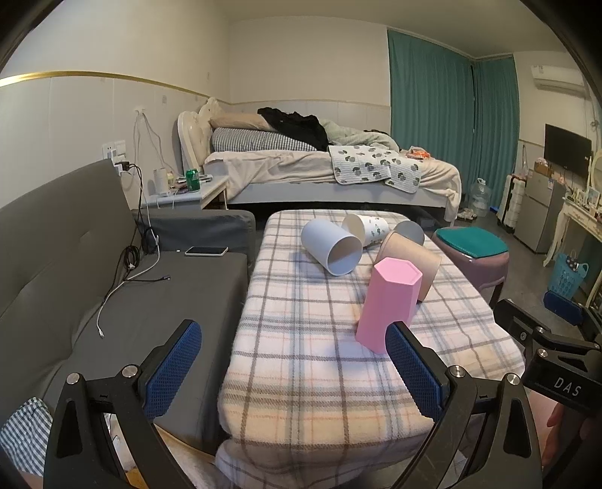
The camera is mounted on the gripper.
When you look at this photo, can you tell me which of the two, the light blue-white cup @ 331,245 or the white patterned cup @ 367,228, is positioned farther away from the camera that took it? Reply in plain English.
The white patterned cup, it's more distant.
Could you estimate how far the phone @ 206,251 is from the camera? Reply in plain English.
I'd say 85.1 cm.
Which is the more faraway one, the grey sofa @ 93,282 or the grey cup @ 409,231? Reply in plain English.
The grey sofa is farther.
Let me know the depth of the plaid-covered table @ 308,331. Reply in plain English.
That's 27.5 cm.
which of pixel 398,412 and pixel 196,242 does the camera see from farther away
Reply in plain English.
Pixel 196,242 is further.
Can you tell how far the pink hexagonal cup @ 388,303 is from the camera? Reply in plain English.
21.2 cm from the camera.
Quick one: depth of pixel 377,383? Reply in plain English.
It's roughly 20.4 cm from the lens.
